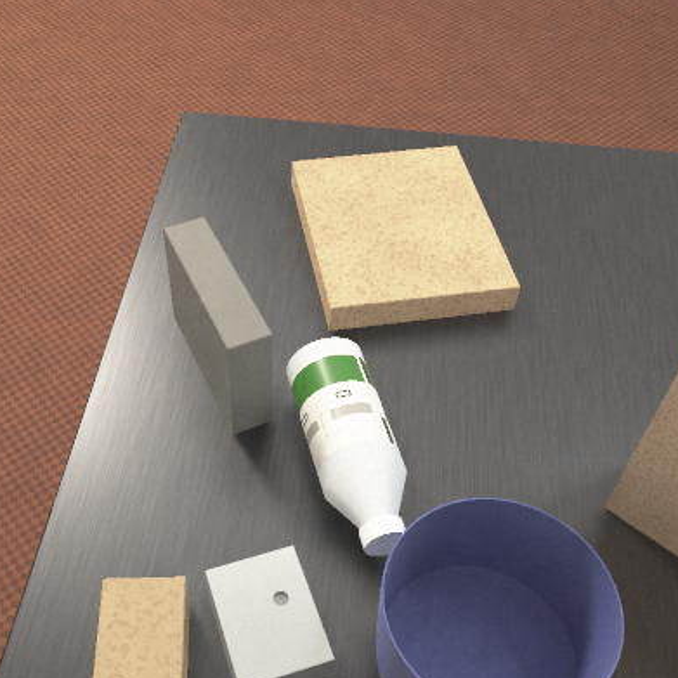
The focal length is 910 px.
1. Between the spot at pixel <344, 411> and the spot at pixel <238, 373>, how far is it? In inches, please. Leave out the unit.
3.0
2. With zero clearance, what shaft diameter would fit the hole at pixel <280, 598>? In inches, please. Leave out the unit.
0.4
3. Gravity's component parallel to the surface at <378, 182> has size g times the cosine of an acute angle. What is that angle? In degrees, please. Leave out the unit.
90
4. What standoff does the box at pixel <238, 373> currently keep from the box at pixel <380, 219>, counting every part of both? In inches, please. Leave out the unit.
3.1
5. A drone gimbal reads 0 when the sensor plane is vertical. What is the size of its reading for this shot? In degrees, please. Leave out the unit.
49
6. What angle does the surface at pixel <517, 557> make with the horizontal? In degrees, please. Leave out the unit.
86
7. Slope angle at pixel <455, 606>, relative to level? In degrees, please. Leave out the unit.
0
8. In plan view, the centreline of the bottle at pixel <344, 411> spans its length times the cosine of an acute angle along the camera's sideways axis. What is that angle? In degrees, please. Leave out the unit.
74
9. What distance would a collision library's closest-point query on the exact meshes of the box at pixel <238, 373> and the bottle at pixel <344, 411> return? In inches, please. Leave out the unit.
0.6
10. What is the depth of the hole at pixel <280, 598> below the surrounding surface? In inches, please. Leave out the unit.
0.2
